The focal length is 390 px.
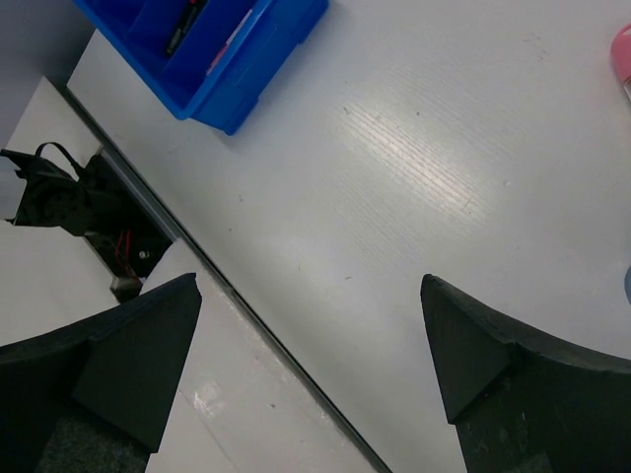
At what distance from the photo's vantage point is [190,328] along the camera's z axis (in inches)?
5.53

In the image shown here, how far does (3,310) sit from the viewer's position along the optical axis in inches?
26.05

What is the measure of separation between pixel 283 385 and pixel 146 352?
34.9 cm

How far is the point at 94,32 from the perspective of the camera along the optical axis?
59.1cm

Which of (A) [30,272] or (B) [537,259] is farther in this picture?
(A) [30,272]

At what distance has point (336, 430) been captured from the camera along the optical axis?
40.2cm

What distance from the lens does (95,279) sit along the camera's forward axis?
22.47 inches

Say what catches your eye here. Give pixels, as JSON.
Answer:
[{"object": "tray", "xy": [212, 54]}, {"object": "pink case", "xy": [622, 49]}]

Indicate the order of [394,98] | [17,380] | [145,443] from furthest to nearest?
1. [394,98]
2. [145,443]
3. [17,380]

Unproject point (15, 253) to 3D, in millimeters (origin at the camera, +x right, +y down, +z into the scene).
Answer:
(-527, 34, 653)

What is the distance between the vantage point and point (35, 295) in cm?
62.7

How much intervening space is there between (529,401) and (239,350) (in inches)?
16.56

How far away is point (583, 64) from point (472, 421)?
34.8 cm

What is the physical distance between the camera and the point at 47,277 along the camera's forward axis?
61.5 centimetres

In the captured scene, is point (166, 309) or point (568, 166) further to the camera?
point (568, 166)

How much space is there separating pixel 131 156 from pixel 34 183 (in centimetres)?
15.8

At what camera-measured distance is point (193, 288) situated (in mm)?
144

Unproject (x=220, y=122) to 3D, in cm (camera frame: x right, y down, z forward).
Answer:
(-11.8, -12.7, 44.0)
